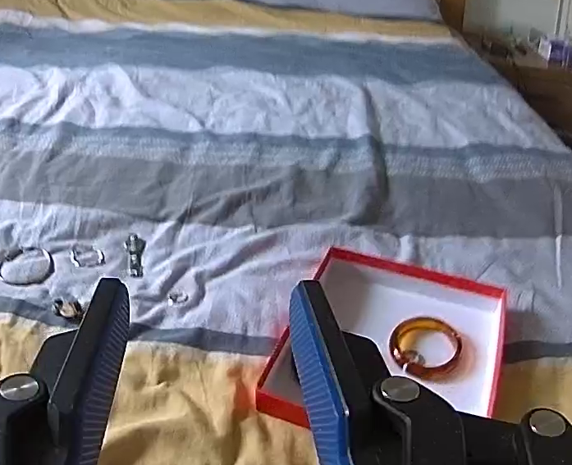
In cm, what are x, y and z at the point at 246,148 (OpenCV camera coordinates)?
(-6.3, -13.6, 80.7)

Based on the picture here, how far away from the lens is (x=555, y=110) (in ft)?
5.58

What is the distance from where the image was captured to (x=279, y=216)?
65.3 cm

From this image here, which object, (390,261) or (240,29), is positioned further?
(240,29)

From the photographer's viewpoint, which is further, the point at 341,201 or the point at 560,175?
the point at 560,175

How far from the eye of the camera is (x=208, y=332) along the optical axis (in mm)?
498

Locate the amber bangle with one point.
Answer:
[428, 347]

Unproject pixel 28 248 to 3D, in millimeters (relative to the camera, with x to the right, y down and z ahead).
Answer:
(-317, 26, 573)

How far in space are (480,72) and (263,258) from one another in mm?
887

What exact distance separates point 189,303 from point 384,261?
212 mm

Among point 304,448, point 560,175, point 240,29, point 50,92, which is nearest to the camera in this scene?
point 304,448

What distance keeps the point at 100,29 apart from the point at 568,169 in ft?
4.31

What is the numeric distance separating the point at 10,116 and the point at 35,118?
0.214 ft

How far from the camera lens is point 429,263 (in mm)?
593

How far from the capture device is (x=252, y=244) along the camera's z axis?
604 mm

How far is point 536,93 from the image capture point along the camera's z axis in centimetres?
166.9

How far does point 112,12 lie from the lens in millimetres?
1460

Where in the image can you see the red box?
[491,355]

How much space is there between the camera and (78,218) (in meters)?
0.62
